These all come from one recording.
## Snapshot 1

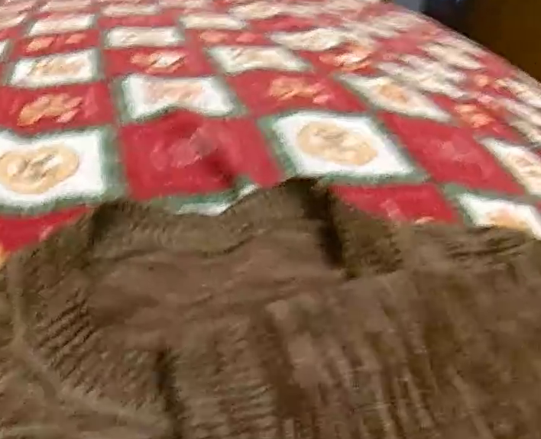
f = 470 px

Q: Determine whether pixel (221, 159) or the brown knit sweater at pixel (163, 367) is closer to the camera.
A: the brown knit sweater at pixel (163, 367)
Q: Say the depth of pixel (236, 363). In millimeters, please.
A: 147 millimeters
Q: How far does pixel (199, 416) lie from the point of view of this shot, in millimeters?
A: 131 millimeters
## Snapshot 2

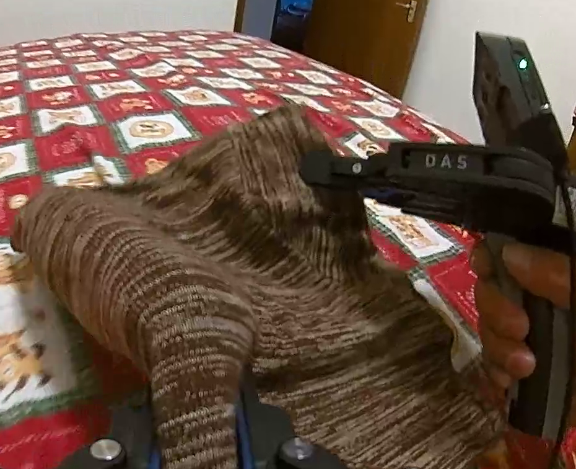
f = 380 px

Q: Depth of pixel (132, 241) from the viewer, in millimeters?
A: 131 millimeters
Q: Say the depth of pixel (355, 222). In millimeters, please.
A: 227 millimeters
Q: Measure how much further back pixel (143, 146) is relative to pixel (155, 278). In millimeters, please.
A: 262 millimeters
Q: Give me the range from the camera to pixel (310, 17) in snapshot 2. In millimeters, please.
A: 2770 millimeters
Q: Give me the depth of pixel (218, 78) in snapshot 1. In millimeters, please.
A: 402 millimeters
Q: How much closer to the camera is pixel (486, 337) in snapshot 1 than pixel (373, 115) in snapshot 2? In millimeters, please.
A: 506 millimeters
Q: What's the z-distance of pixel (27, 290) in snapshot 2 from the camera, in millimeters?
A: 198 millimeters
